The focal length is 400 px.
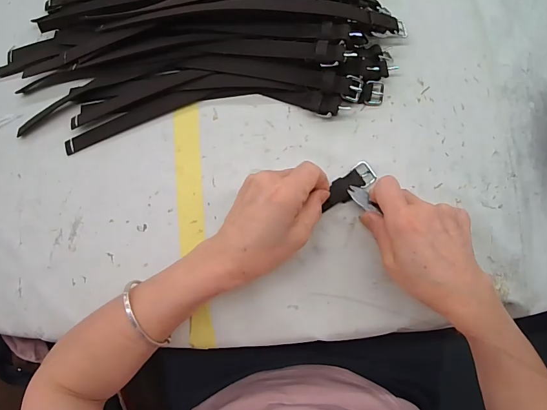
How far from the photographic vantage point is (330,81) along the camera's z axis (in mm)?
337

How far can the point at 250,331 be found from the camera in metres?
0.334

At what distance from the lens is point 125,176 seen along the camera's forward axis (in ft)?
1.160

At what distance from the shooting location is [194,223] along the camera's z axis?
0.349m

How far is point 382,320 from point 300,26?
0.277m

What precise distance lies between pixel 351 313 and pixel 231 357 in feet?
0.746

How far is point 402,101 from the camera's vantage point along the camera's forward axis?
35.7 cm

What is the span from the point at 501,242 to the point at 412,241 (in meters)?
0.137

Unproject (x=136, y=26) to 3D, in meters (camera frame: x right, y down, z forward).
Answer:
(-0.135, -0.169, 0.339)

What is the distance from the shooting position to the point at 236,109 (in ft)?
1.184

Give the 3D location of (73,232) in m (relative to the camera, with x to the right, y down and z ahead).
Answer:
(-0.192, 0.030, 0.347)

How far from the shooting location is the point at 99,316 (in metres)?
0.295

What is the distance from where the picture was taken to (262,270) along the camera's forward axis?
291 mm

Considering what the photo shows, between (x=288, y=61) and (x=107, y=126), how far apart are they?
0.186 metres

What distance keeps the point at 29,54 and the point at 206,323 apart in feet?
1.140

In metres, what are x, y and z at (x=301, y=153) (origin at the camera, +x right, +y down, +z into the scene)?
(0.025, -0.046, 0.355)

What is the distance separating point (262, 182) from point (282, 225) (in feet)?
0.111

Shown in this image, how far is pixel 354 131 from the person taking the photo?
1.165ft
